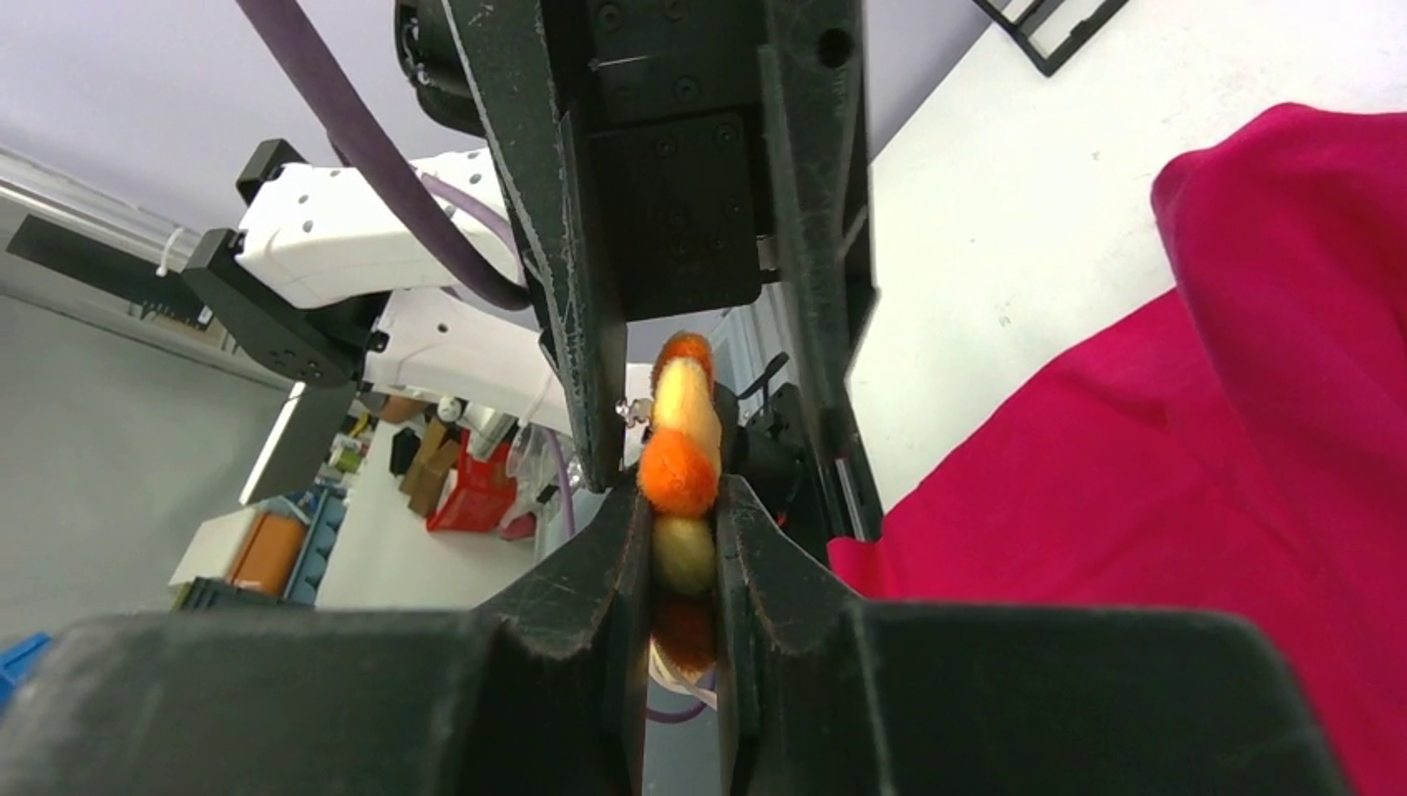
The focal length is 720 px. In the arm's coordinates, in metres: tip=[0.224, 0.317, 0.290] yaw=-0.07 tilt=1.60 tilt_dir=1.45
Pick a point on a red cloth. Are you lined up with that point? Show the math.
Red cloth: at (1180, 476)
Where the gripper would land if lowered vertically: (1300, 740)
Error right in the image ≈ 0.011 m, after correcting for the viewing angle (in raw pixels, the point is left of the landing spot)
Error up in the image ≈ 0.115 m
Image right, in the arm's axes = (cos(yaw), sin(yaw)) = (cos(-0.07), sin(-0.07)) = (0.998, -0.070)
Image up, in the arm's axes = (-sin(yaw), cos(yaw)) = (0.070, 0.998)
Move = error right · image right + error up · image up = 0.011 · (0.998, -0.070) + 0.115 · (0.070, 0.998) = (0.019, 0.114) m
Goal = tip + move = (0.224, 0.317) + (0.019, 0.114) = (0.243, 0.431) m
Length of the move = √(0.019² + 0.114²) = 0.116 m
Lined up (within 0.02 m)? 0.116 ≥ 0.02, so no
